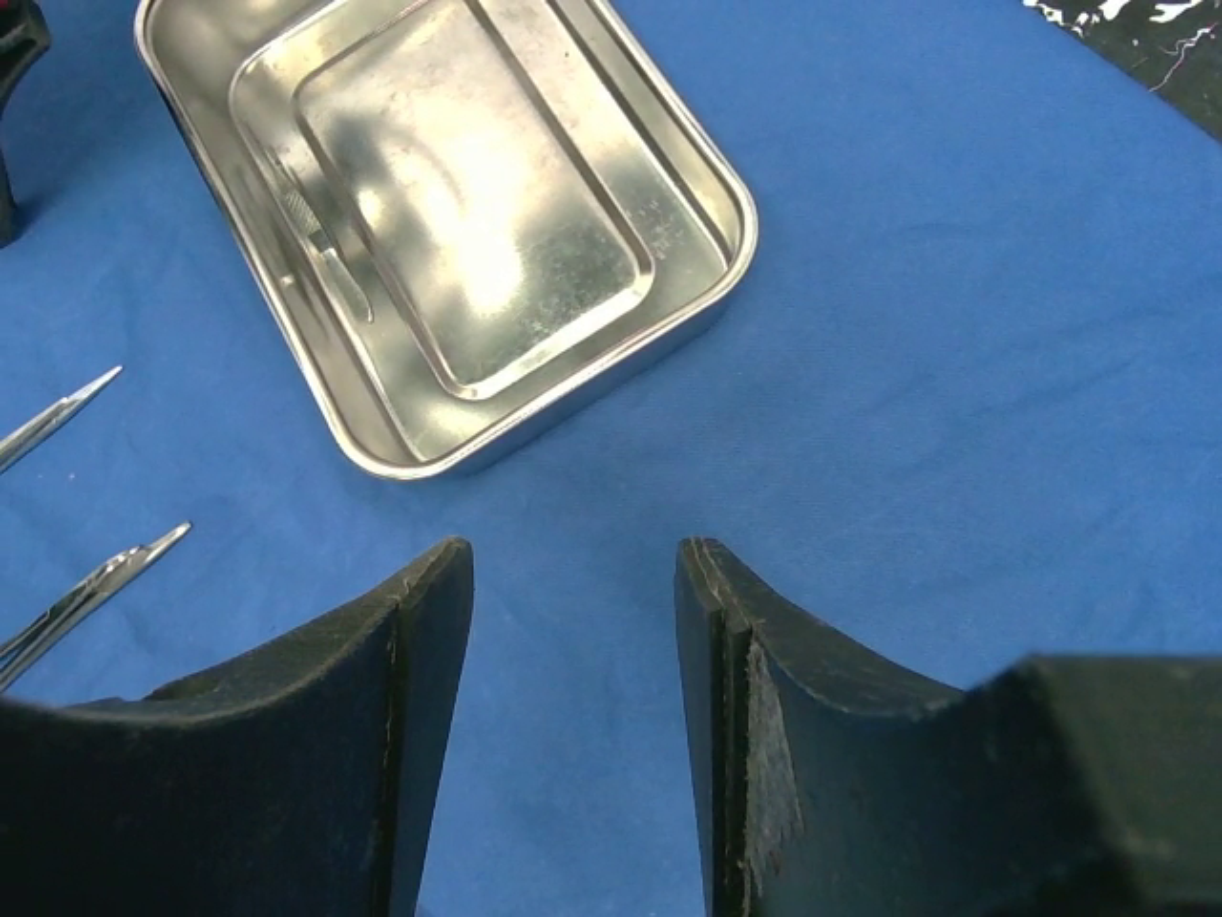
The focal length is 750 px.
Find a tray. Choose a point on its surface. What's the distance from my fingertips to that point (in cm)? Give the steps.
Where the fingertips would meet: at (571, 550), depth ≈ 14.9 cm
Tray: at (482, 211), depth ≈ 30.4 cm
Ahead = object depth − fingertip depth = 30.4 − 14.9 = 15.5 cm
Right of the fingertips ≈ -4.5 cm
Down from the fingertips ≈ -12.0 cm
Distance = √(ahead² + right² + down²) = √(15.5² + (-4.5)² + (-12.0)²) = 20.1 cm
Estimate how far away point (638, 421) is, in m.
0.28
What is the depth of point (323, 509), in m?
0.29
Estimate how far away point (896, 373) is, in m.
0.27
